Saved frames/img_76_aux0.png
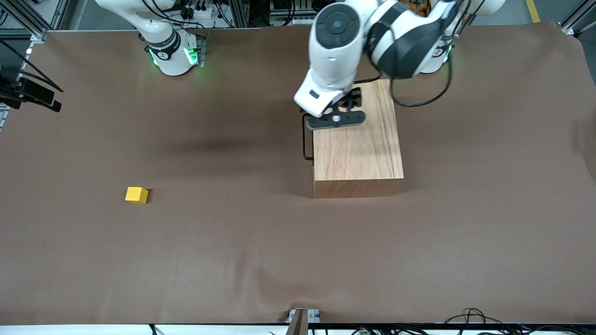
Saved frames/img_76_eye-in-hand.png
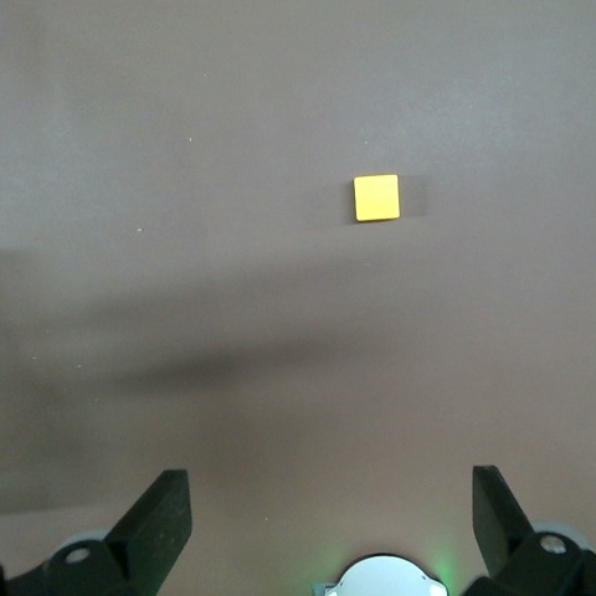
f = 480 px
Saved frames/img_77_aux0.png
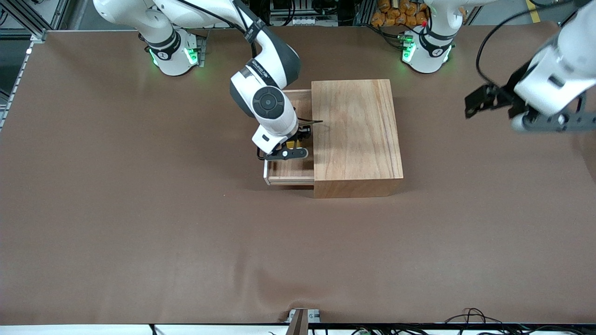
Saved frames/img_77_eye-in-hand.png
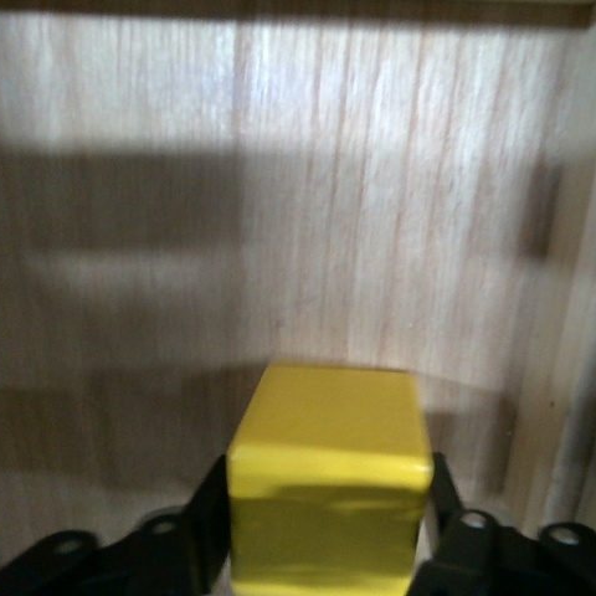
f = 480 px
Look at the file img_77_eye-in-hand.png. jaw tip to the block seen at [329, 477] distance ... 5.3 centimetres
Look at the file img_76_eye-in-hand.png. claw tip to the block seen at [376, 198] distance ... 44.4 centimetres
